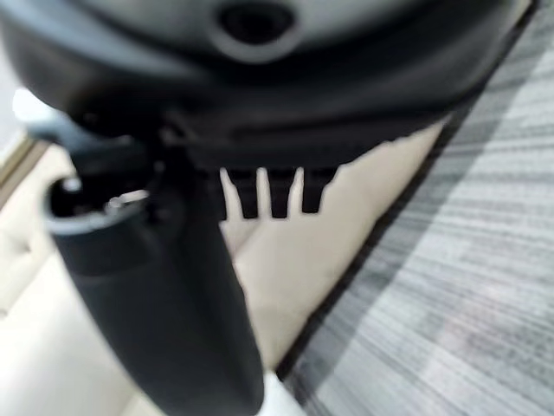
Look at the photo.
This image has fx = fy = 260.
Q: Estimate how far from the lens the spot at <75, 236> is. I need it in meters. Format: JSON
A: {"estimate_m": 0.061}
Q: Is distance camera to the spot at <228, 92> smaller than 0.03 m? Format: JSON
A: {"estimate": false}
